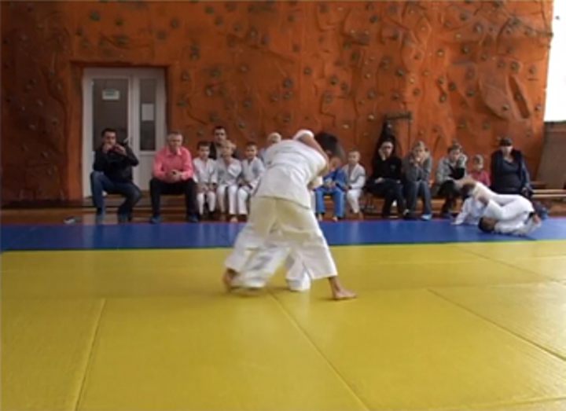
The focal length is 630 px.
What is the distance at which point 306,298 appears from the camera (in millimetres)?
4160

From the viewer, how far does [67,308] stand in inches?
148

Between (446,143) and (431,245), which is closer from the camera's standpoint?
(431,245)

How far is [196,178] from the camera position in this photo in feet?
29.0

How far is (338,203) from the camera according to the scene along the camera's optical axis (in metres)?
9.10

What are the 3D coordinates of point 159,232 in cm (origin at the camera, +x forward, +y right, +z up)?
(734, -145, -31)

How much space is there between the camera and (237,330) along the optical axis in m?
3.39

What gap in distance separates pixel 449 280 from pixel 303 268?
1173mm

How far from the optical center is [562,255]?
5.90 meters

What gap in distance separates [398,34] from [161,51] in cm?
454

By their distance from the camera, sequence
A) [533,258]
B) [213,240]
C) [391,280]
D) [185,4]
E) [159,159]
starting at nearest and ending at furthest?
[391,280], [533,258], [213,240], [159,159], [185,4]

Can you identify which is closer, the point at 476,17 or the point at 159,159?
the point at 159,159

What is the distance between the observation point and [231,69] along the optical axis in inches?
455

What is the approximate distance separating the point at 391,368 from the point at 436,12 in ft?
35.9

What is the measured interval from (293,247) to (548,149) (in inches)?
406

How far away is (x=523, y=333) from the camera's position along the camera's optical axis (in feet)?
11.1

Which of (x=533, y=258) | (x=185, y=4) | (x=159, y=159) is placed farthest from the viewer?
(x=185, y=4)

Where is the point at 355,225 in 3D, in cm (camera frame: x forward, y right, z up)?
(826, 96, -26)

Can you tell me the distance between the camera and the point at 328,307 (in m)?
3.90

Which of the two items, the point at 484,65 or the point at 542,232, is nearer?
the point at 542,232

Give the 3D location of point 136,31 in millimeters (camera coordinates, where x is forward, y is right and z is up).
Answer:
(11188, -2617, 3115)

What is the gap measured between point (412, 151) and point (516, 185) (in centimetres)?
165

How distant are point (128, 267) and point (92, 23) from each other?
7.25m
